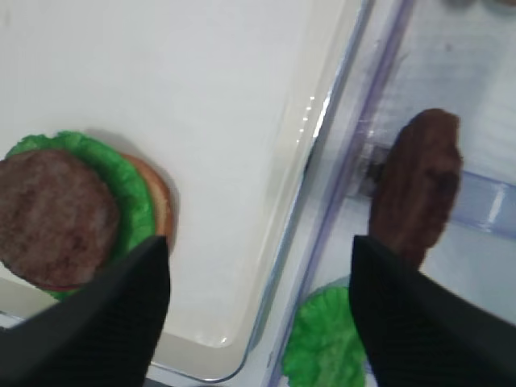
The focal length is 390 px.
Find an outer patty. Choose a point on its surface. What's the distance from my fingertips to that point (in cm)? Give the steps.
Where the fingertips would meet: pixel (258, 261), depth ≈ 12.2 cm
Outer patty: pixel (60, 215), depth ≈ 24.8 cm
Ahead = object depth - fingertip depth = 24.8 - 12.2 = 12.6 cm
Right of the fingertips ≈ -12.5 cm
Down from the fingertips ≈ -0.3 cm
Total distance = √(ahead² + right² + down²) = √(12.6² + (-12.5)² + (-0.3)²) = 17.8 cm
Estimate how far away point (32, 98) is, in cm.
28.1
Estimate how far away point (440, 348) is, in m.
0.07
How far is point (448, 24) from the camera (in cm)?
23.8
